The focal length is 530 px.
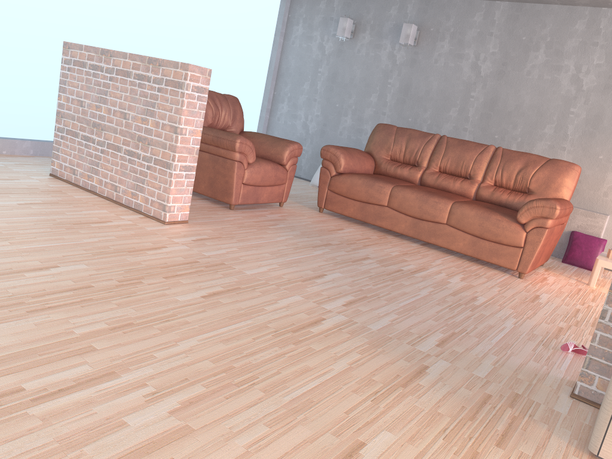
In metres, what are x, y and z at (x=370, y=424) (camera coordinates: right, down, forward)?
(0.21, 0.63, 1.71)

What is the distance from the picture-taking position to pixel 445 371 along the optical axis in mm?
2210

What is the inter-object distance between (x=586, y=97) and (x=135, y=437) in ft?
17.8

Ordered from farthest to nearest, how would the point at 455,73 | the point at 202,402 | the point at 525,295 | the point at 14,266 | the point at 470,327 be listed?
the point at 455,73 > the point at 525,295 > the point at 470,327 > the point at 14,266 > the point at 202,402

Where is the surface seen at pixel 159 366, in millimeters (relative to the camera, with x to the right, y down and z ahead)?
(-494, 461, 1783)

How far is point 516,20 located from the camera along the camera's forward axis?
5647 millimetres

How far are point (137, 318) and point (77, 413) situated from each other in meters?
0.66

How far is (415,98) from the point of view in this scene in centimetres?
634

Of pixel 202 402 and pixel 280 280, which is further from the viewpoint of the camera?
pixel 280 280

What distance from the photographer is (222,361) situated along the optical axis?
191 centimetres

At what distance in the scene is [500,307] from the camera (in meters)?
3.28

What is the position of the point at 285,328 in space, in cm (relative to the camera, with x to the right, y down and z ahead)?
(-9, 43, 230)

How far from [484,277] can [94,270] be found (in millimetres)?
2746

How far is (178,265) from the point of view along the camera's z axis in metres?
2.82

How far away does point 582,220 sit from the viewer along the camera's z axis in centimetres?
526

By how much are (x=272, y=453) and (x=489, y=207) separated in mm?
3447

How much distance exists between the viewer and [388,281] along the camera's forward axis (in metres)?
3.34

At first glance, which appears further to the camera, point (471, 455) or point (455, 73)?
point (455, 73)

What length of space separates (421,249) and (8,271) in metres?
3.13

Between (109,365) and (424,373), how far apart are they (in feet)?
3.96

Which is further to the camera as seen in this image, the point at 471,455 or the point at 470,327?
the point at 470,327

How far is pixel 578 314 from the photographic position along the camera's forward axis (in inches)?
137

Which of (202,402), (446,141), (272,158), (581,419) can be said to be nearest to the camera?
(202,402)
